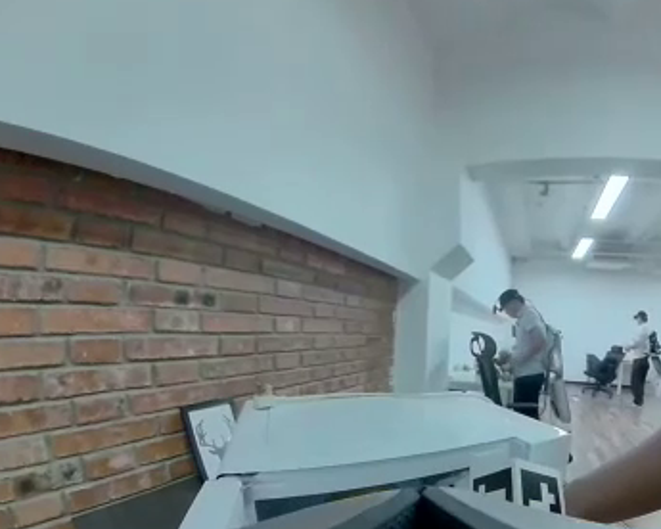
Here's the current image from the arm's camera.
Question: Which of the surface at 432,230 and the surface at 510,188 is the camera farther from?
Answer: The surface at 510,188

Question: What's the distance to the point @ 368,426 from the camera position?
Answer: Roughly 34.6 centimetres

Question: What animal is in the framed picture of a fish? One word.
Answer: Deer

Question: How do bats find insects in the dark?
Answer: Many bats make high-pitched calls and listen for the echoes.

Question: Say the depth of the surface at 194,418.
Answer: Roughly 62.5 centimetres

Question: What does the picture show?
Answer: A white-topped piece of furniture stands by a red brick wall, with people wearing caps in a bright white room beyond.

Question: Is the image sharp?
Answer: No, it looks somewhat soft and hazy, especially in the background.

